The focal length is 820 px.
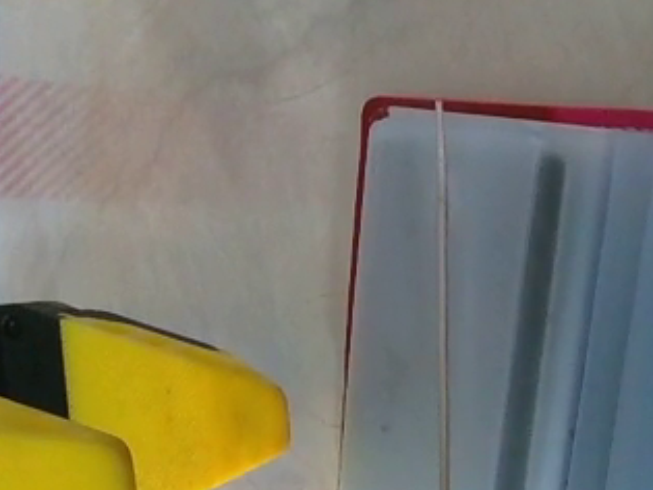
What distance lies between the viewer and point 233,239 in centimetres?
26.7

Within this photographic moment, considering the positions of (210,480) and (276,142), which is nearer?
(210,480)

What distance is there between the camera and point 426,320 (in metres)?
0.16

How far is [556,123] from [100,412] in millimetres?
126

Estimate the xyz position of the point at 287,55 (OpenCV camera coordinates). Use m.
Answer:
(-0.010, -0.053, 0.238)

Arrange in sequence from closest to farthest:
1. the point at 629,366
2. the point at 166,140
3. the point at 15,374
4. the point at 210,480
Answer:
the point at 629,366 → the point at 210,480 → the point at 15,374 → the point at 166,140

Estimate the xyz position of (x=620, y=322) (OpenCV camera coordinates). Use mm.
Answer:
(47, 12, 125)

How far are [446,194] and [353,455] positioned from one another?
6.7 cm

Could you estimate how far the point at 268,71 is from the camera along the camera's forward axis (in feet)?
0.81

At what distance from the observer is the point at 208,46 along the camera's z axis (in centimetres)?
28.4

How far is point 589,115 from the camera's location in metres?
0.14

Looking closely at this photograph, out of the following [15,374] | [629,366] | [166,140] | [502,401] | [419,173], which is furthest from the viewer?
[166,140]

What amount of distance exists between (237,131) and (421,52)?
94 mm

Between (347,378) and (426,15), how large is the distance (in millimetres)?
84

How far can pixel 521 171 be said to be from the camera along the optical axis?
0.14 metres

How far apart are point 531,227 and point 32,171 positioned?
0.41 meters

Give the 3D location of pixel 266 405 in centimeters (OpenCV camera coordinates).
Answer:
(-1.3, 3.7, 18.8)

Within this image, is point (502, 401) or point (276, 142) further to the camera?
point (276, 142)

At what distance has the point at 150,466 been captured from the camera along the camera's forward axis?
196 mm

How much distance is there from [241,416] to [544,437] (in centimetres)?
7.7

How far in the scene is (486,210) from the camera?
0.15 meters

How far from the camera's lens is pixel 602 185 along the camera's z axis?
129 millimetres

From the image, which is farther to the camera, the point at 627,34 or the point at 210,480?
the point at 210,480
